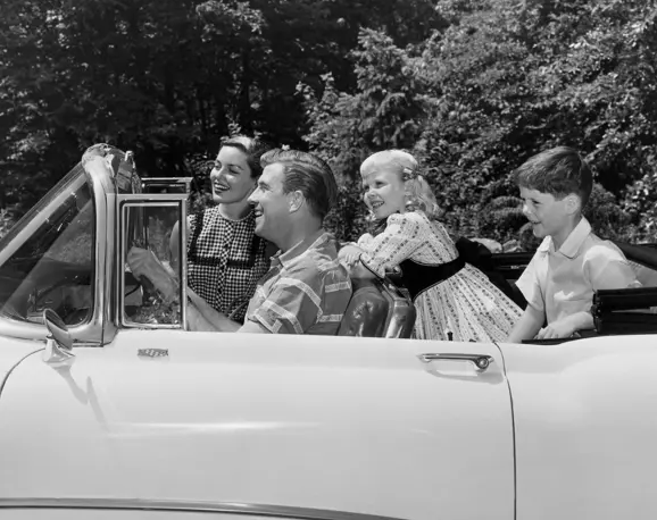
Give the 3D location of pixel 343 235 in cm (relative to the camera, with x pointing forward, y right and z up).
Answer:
(1204, 19, 31)

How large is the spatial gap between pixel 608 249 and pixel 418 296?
0.78m

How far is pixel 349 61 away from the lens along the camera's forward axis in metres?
17.9

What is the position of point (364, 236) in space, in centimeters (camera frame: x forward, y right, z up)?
(354, 13, 9)

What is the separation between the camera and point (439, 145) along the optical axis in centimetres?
1255

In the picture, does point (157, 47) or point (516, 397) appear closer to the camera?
point (516, 397)

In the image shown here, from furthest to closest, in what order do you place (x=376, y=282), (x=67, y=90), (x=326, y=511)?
(x=67, y=90) → (x=376, y=282) → (x=326, y=511)

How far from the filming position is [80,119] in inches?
635

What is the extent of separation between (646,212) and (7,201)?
11.1 m

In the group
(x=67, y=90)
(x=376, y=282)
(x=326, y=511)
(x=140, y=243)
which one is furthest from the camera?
(x=67, y=90)

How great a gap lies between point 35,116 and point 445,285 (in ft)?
47.5

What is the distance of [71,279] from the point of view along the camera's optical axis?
2481 millimetres

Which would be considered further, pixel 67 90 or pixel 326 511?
pixel 67 90

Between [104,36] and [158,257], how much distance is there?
1534 cm

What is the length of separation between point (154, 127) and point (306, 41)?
3.54 metres

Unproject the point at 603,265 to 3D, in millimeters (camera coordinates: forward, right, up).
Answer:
(2860, 826, -15)

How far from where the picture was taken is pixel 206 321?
2.82 metres

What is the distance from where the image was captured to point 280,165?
9.40ft

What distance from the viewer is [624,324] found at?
101 inches

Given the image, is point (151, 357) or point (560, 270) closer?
point (151, 357)

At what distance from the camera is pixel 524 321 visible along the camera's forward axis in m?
3.08

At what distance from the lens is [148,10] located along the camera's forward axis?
55.8 feet

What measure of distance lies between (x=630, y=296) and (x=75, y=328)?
1.41m
